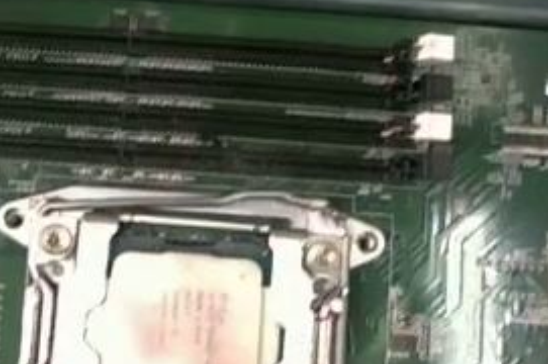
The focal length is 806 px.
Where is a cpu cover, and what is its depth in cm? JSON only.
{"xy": [67, 320], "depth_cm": 20.5}
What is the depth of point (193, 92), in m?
0.216
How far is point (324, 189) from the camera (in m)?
0.215
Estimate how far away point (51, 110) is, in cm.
21.4
